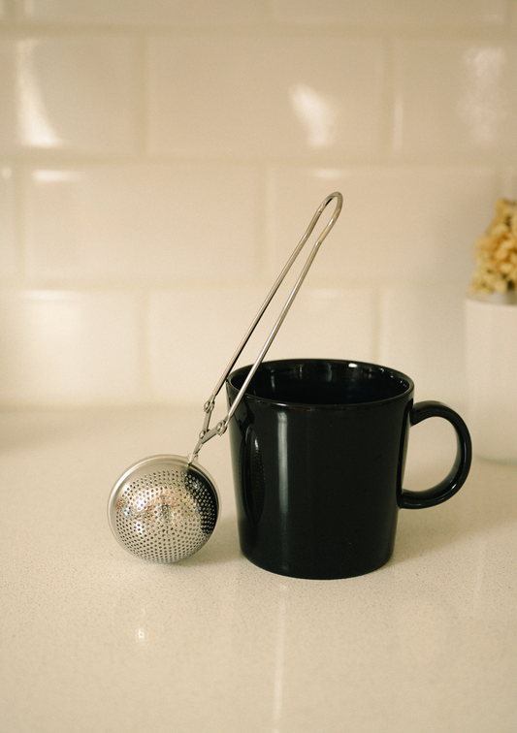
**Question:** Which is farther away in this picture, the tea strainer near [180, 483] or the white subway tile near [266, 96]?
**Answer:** The white subway tile.

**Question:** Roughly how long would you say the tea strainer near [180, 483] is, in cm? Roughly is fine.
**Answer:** 18 cm.

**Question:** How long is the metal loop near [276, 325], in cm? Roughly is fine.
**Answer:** 14 cm.

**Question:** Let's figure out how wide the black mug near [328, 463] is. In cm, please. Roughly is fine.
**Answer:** 10 cm.

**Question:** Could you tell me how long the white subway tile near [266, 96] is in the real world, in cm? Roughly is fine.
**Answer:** 14 cm.

